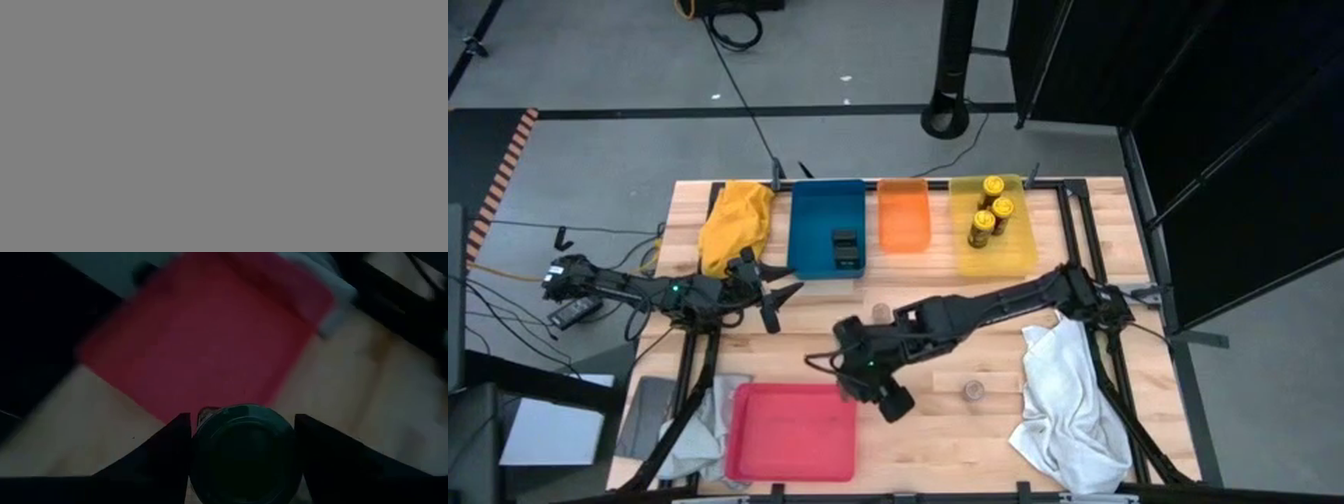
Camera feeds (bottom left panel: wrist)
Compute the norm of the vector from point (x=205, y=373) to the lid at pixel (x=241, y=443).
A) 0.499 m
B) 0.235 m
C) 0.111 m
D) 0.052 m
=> B
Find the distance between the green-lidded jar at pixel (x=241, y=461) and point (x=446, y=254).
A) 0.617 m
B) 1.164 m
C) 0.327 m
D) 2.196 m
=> A
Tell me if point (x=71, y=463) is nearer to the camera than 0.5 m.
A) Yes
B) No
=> A
